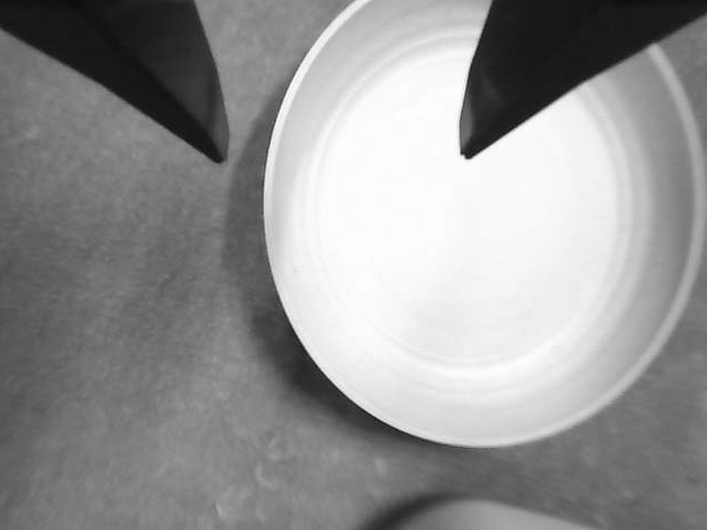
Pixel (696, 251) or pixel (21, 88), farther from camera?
pixel (696, 251)
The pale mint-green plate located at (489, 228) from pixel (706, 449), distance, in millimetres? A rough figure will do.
~183 millimeters
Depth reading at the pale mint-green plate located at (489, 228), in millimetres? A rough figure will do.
~236 millimeters
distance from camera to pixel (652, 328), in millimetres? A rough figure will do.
~236 millimeters
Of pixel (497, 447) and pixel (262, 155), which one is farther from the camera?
pixel (497, 447)
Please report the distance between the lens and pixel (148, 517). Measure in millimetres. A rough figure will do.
~211 millimeters
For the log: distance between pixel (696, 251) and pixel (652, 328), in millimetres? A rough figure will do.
~41 millimeters
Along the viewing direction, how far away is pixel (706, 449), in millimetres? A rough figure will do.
~282 millimeters
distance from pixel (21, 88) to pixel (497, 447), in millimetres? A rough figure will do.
~256 millimeters
